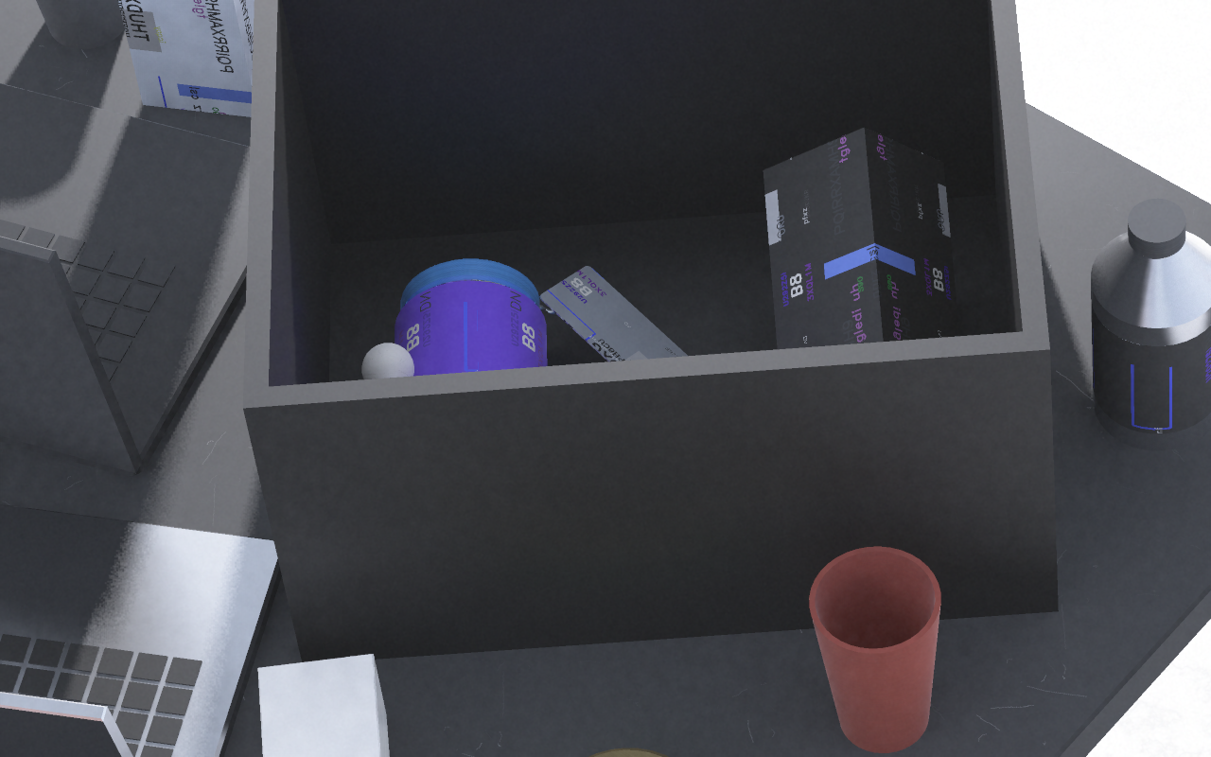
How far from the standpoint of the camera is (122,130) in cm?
292.8

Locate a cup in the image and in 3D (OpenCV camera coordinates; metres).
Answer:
(878,643), at (0.141, 0.137, 2.631)

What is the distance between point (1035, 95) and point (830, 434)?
1244 mm

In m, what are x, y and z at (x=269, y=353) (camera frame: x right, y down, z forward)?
(-0.168, -0.013, 2.545)

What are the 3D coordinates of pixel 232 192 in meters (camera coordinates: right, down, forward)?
(-0.212, -0.106, 2.891)

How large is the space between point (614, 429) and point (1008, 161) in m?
0.244

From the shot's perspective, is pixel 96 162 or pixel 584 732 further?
pixel 96 162

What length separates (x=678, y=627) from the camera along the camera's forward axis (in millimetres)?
2677

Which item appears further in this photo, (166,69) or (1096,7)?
(1096,7)

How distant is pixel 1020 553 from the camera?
103.66 inches

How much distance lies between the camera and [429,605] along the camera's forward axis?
8.716 feet

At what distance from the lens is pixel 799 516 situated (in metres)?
2.604

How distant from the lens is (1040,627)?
2668 millimetres

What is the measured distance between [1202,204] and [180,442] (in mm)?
583

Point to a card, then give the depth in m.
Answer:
(607, 319), 2.781 m

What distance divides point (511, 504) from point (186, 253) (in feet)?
1.178

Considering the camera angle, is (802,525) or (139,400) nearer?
(802,525)

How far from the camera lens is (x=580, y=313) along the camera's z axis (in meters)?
2.772

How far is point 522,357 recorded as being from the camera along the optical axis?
2.720 metres
